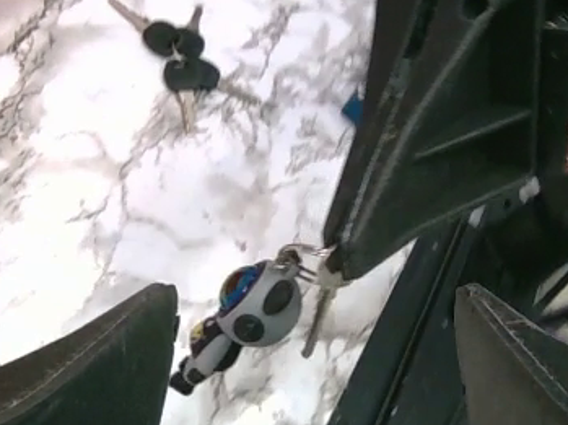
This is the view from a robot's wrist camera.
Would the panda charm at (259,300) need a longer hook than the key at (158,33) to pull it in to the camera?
No
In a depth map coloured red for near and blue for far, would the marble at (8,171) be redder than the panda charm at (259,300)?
No
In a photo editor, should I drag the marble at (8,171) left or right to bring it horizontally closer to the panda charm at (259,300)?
Right
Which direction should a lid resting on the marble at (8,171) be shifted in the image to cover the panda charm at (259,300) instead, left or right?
Right
